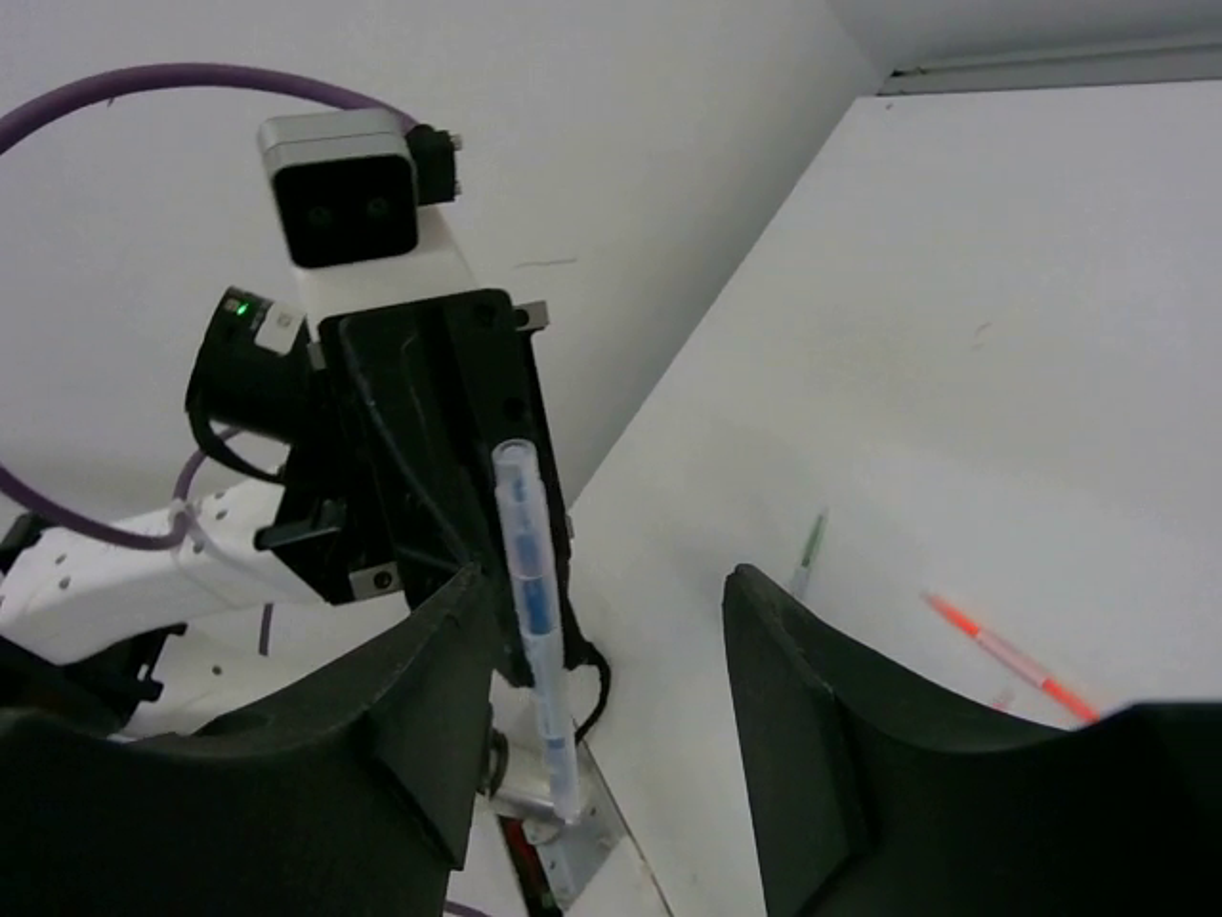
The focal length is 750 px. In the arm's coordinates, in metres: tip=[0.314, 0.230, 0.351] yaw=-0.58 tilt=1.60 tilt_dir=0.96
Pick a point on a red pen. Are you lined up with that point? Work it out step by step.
Red pen: pixel (1007, 654)
Going straight down, the gripper lands at: (1207, 894)
Gap right in the image ≈ -0.039 m
Gap up in the image ≈ 0.132 m
Image right, in the arm's axes = (cos(yaw), sin(yaw)) = (cos(-0.58), sin(-0.58)) = (0.836, -0.548)
Image up, in the arm's axes = (-sin(yaw), cos(yaw)) = (0.548, 0.836)
Move = gap right × image right + gap up × image up = -0.039 × (0.836, -0.548) + 0.132 × (0.548, 0.836) = (0.040, 0.132) m
Target = tip + move = (0.314, 0.230) + (0.040, 0.132) = (0.354, 0.362) m
Length of the move = √(0.040² + 0.132²) = 0.138 m
Lined up (within 0.02 m)? 0.138 ≥ 0.02, so no
